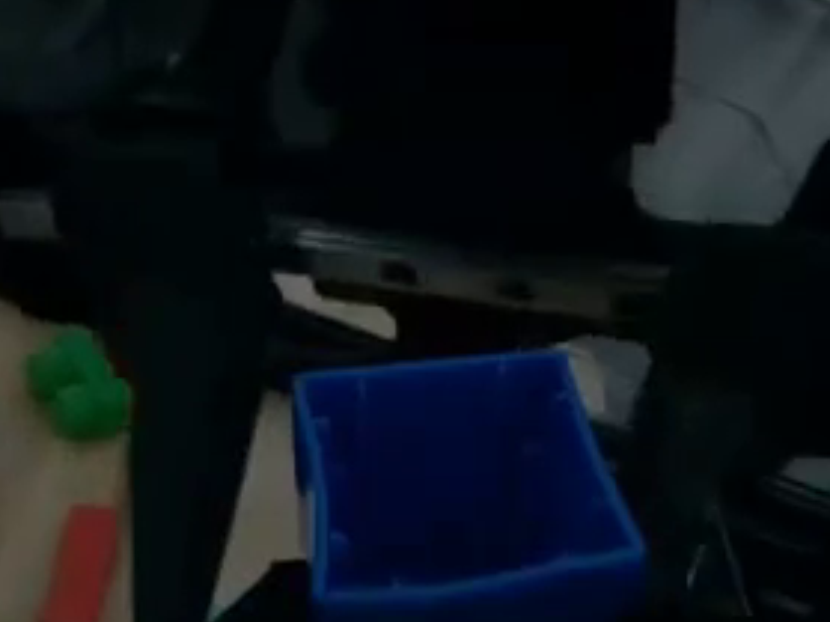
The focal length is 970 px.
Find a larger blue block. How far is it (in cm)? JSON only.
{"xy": [474, 540], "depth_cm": 11.4}
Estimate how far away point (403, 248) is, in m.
0.167
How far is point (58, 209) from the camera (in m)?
0.154
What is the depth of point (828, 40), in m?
4.600
